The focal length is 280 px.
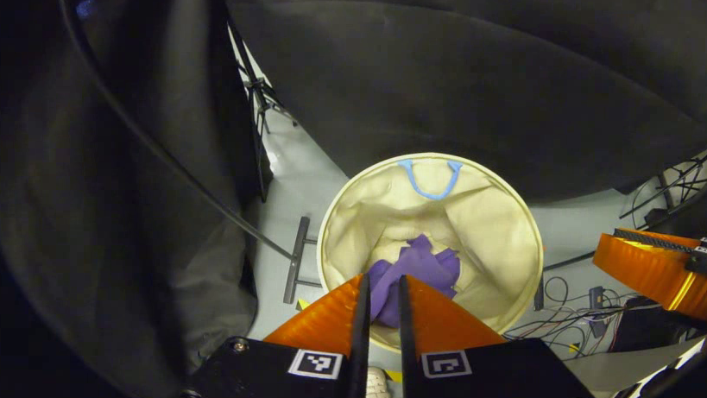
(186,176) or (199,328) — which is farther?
(199,328)

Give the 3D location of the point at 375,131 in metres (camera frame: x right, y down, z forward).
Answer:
(0.048, -0.172, 0.605)

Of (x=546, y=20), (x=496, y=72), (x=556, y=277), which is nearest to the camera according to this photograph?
(x=546, y=20)

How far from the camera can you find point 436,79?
462mm

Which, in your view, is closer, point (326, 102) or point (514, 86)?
point (514, 86)

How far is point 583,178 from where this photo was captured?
1.734 ft

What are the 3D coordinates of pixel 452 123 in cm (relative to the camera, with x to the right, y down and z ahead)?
(21.0, -18.1, 53.8)

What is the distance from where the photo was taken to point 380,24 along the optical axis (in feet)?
1.287

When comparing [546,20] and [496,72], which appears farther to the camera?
[496,72]

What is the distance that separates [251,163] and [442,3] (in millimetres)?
620

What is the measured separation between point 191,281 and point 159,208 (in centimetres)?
21.9

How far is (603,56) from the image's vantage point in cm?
28.3

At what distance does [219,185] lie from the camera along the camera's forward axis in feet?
1.934

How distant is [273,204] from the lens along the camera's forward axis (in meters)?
0.880

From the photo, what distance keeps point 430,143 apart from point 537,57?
1.060 feet

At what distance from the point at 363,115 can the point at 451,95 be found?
195mm

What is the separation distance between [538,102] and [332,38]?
0.437m

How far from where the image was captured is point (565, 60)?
1.099 feet

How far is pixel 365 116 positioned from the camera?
1.887 feet

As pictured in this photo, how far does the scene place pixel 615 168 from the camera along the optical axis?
1.475 ft

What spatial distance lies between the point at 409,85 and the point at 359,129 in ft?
0.566

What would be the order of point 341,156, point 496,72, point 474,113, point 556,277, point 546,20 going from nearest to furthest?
point 546,20, point 496,72, point 474,113, point 341,156, point 556,277

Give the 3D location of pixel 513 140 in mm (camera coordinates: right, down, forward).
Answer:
(354, -139, 526)
